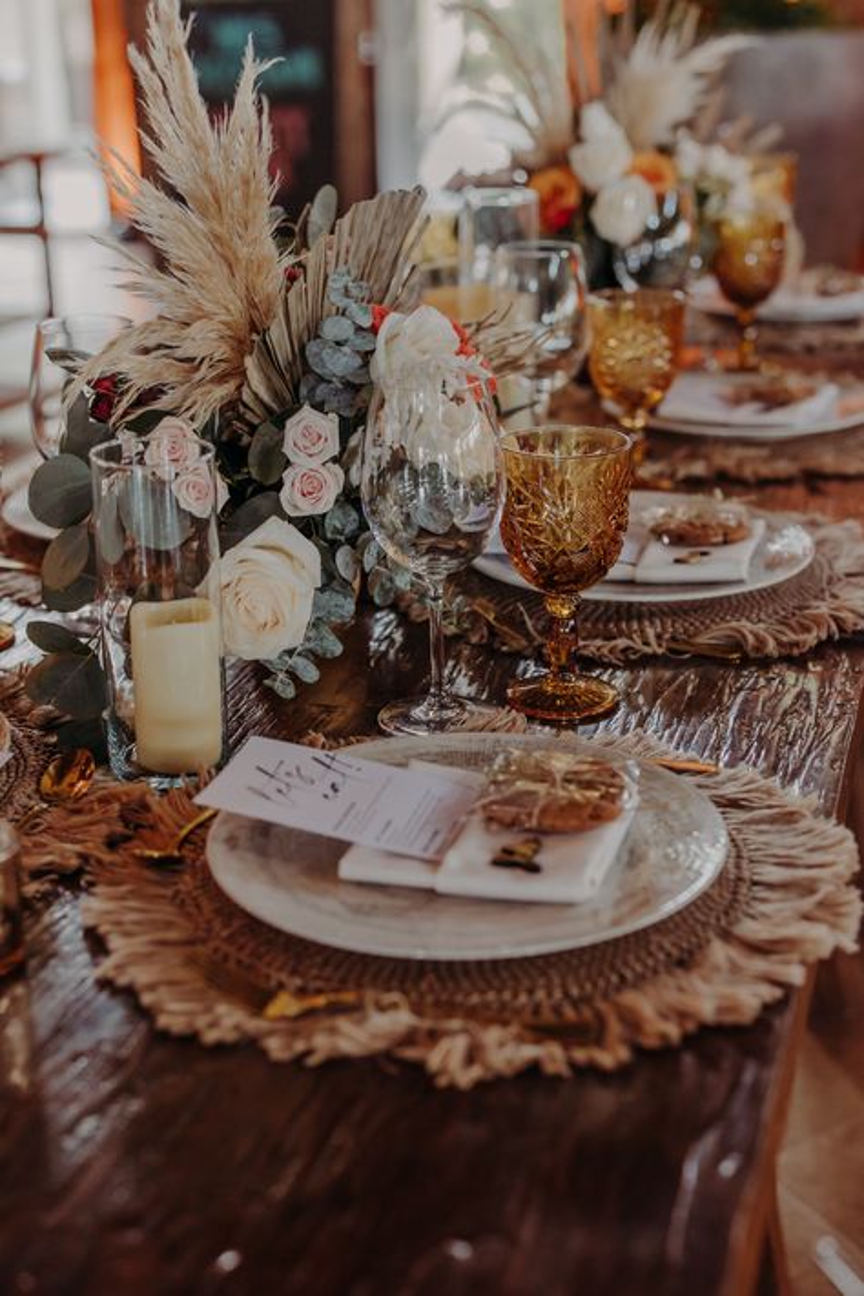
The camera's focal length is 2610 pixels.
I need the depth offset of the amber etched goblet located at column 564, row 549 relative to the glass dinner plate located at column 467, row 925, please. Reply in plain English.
Measured from the camera, the amber etched goblet located at column 564, row 549 sits behind the glass dinner plate located at column 467, row 925 by 1.1 feet.

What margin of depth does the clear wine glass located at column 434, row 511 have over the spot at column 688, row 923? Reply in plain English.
The additional distance from the camera to the clear wine glass located at column 434, row 511, beyond the spot at column 688, row 923, is 0.8 feet.

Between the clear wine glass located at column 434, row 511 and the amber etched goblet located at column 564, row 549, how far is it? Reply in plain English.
distance from the amber etched goblet located at column 564, row 549 to the clear wine glass located at column 434, row 511 is roughly 0.3 feet

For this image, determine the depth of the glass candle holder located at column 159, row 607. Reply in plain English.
The glass candle holder located at column 159, row 607 has a depth from the camera of 4.9 feet.

